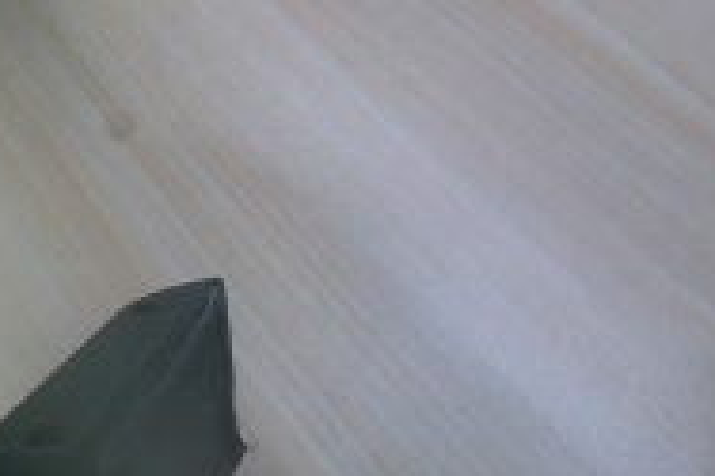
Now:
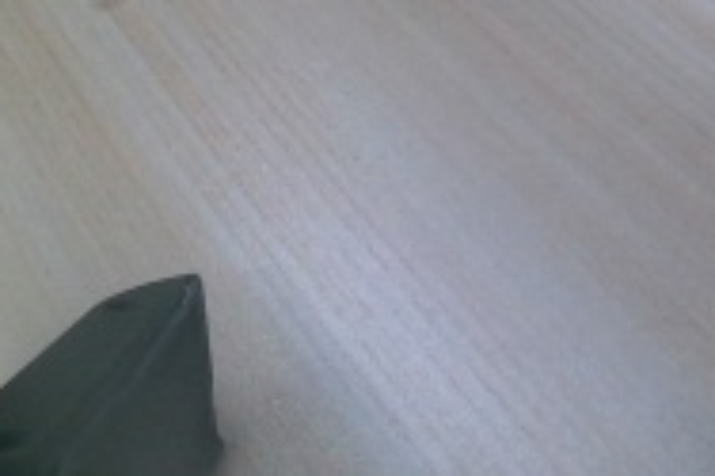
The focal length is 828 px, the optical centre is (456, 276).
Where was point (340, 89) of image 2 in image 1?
[336, 203]
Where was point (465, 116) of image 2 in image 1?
[452, 221]
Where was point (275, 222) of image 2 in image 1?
[287, 340]
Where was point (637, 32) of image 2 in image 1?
[607, 121]
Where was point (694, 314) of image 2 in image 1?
[667, 403]
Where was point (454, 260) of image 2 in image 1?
[449, 366]
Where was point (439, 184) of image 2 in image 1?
[431, 292]
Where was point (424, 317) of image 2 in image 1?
[424, 423]
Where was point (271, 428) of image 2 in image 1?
out of view
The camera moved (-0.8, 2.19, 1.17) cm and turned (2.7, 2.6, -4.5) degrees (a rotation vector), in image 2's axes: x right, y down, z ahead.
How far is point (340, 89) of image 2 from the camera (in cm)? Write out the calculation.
In image 1: (336, 203)
Lens distortion: small
Without the rotation = (336, 203) rotated by (-2.7, -2.6, 4.5) degrees = (302, 231)
Parallax in y = 231 - 89 = 142 px
Pixels from centre = 231 - 276 = -45 px
Depth = (focal length · move down - pixels from centre · move ahead) / parallax = (828 · 2.19 - (-45) · 1.17) / 142 = (1813.32 - (-52.65)) / 142 = 1865.97 / 142 = 13.1 cm
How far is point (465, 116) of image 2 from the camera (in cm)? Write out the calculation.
In image 1: (452, 221)
Lens distortion: small
Without the rotation = (452, 221) rotated by (-2.7, -2.6, 4.5) degrees = (417, 258)
Parallax in y = 258 - 116 = 142 px
Pixels from centre = 258 - 276 = -18 px
Depth = (focal length · move down - pixels from centre · move ahead) / parallax = (828 · 2.19 - (-18) · 1.17) / 142 = (1813.32 - (-21.06)) / 142 = 1834.38 / 142 = 12.9 cm
